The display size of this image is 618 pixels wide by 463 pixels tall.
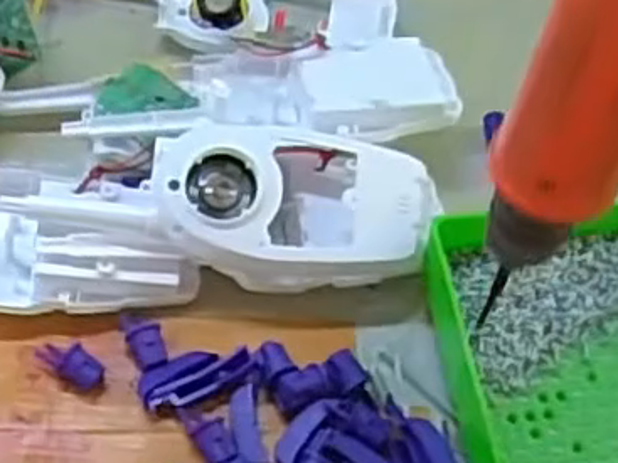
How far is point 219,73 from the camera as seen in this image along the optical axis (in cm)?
46.4

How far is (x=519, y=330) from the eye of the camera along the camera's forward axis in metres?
0.41

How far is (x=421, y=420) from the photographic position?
1.289 feet

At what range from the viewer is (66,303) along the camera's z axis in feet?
1.32

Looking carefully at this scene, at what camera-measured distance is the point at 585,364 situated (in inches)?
16.16

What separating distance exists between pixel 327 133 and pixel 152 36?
0.12 metres

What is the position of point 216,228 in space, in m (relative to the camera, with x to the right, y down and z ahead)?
(-0.036, -0.001, 0.405)

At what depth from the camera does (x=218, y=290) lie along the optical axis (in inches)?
16.79

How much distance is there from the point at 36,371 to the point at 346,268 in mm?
128

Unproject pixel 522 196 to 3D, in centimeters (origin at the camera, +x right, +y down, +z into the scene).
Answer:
(5.5, -0.9, 28.0)

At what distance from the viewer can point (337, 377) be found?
1.302ft

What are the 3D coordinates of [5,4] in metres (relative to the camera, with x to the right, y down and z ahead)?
(-0.134, -0.100, 0.459)

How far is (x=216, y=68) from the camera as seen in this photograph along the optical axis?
18.18 inches

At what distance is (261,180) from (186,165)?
30mm

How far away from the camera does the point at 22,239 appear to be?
42.3 centimetres

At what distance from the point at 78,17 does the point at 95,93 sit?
6.1 centimetres
